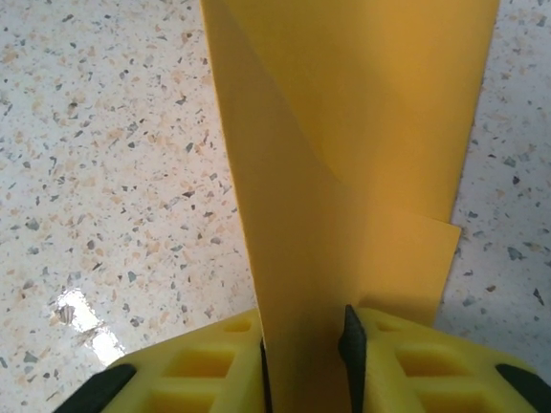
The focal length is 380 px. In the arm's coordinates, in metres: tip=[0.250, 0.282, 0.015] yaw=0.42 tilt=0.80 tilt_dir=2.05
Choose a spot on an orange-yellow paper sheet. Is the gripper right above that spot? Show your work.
Orange-yellow paper sheet: pixel (349, 58)
Going straight down, the gripper lands at: (313, 326)
Error right in the image ~ 0.012 m
Error up in the image ~ 0.081 m
Image right, in the arm's axes = (cos(yaw), sin(yaw)) = (cos(0.42), sin(0.42)) = (0.913, 0.408)
Image up, in the arm's axes = (-sin(yaw), cos(yaw)) = (-0.408, 0.913)
Move = error right * image right + error up * image up = 0.012 * (0.913, 0.408) + 0.081 * (-0.408, 0.913) = (-0.022, 0.079) m
Goal = tip + move = (0.250, 0.282) + (-0.022, 0.079) = (0.228, 0.361) m
Distance to move = sqrt((-0.022)**2 + 0.079**2) = 0.082 m
Lined up (within 0.02 m)? 0.082 >= 0.02, so no
